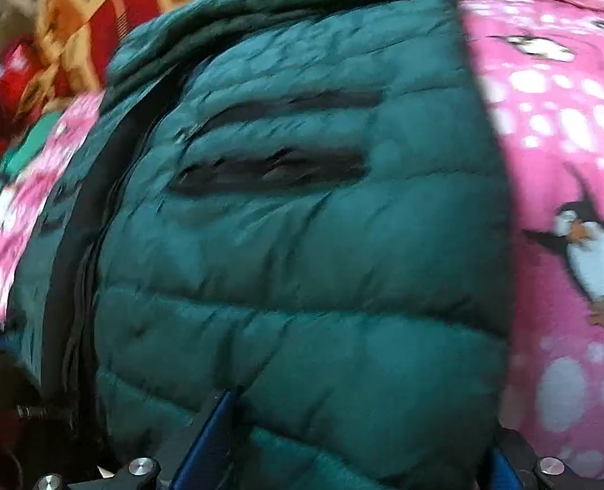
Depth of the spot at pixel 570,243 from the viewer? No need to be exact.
I'd estimate 10 cm.
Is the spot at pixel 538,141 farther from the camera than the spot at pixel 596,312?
Yep.
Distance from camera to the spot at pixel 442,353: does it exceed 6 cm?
Yep.
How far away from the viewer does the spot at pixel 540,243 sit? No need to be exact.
Depth: 10 cm.
